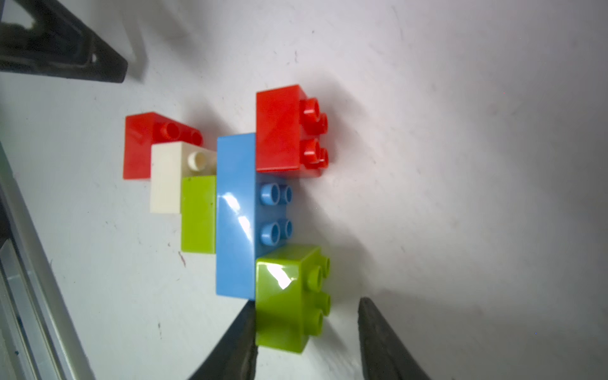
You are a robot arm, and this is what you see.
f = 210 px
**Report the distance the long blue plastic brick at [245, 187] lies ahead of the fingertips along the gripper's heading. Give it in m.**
0.016 meters

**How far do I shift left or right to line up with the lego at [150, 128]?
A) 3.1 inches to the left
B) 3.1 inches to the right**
A

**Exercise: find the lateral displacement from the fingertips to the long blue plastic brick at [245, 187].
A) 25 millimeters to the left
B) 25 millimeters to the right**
A

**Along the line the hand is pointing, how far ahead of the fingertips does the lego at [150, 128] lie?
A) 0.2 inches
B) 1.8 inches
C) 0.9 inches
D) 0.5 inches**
B

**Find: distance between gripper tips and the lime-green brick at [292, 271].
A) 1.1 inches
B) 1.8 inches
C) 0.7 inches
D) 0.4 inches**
A

